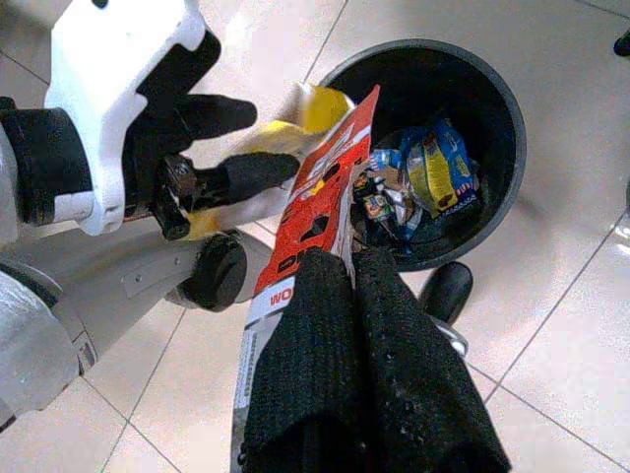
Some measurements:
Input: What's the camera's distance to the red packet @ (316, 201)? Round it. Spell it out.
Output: fourteen centimetres
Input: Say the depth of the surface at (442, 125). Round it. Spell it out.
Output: fifty-six centimetres
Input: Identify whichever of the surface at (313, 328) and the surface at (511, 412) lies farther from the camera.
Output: the surface at (511, 412)
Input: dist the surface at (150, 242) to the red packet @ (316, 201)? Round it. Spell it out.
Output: twenty-two centimetres
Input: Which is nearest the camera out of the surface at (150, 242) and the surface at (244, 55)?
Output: the surface at (150, 242)
